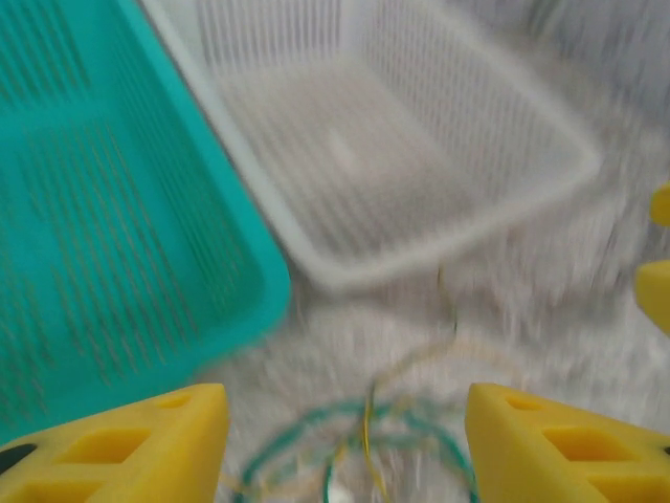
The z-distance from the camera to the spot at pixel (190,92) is 27.9 centimetres.
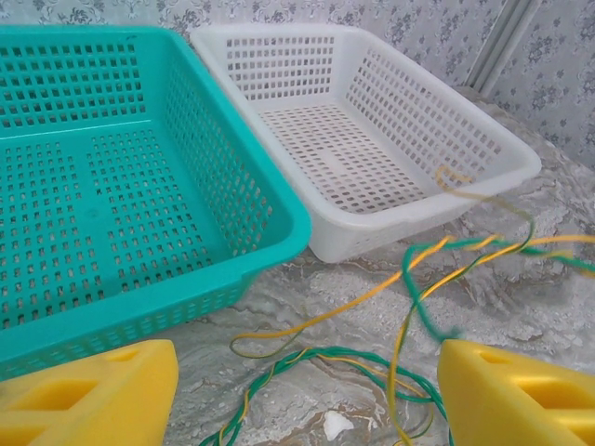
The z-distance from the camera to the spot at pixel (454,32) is 65.1 centimetres.
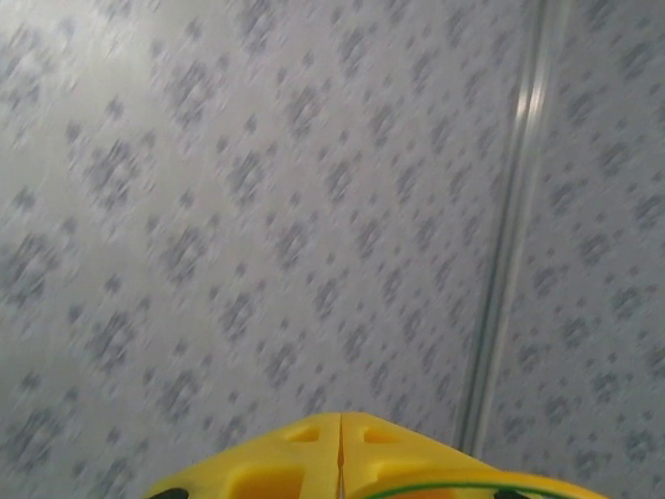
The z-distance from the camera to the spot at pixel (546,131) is 72.9 centimetres.
